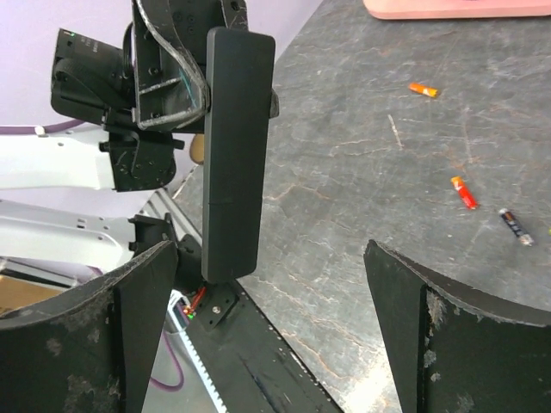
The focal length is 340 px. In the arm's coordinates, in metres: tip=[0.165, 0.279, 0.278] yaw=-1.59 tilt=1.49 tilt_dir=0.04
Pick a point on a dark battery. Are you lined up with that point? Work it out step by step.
Dark battery: at (505, 214)
Going straight down, the gripper lands at: (424, 345)
Offset right in the picture ≈ 0.108 m
Offset up in the picture ≈ 0.107 m
Picture right, in the arm's axes = (cos(yaw), sin(yaw)) = (cos(-1.59), sin(-1.59)) = (-0.019, -1.000)
Picture up, in the arm's axes = (-sin(yaw), cos(yaw)) = (1.000, -0.019)
Move = offset right × picture right + offset up × picture up = 0.108 × (-0.019, -1.000) + 0.107 × (1.000, -0.019) = (0.105, -0.110) m
Target = tip + move = (0.165, 0.279) + (0.105, -0.110) = (0.270, 0.169) m
Length of the move = √(0.105² + (-0.110)²) = 0.152 m
Lined up (within 0.02 m)? 0.152 ≥ 0.02, so no
